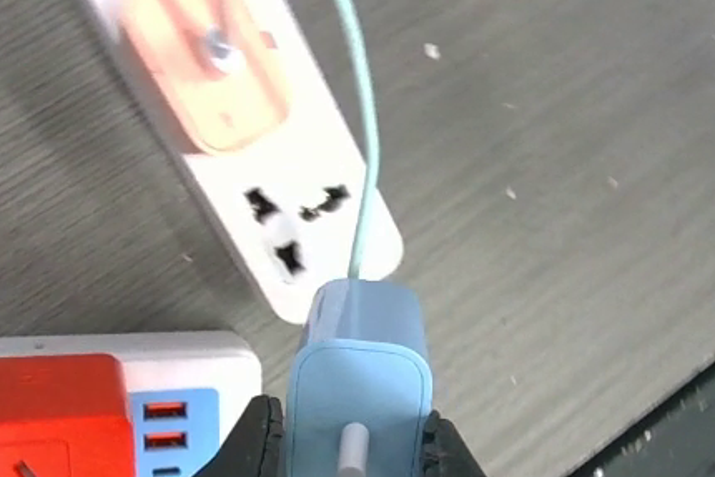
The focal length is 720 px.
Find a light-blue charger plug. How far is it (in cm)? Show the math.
Pixel: (361, 376)
Endpoints: (288, 397), (428, 414)
Size in the image = sqrt((428 - 288)^2 + (414 - 397)^2) = 141 px
Physical size: about 2.7 cm
Distance = focal length * physical size / size in the image = 720 * 2.7 / 141 = 13.8 cm
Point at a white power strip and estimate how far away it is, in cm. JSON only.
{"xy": [303, 160], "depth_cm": 22.1}
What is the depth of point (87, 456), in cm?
16.1
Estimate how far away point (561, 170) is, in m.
0.291
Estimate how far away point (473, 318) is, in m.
0.292
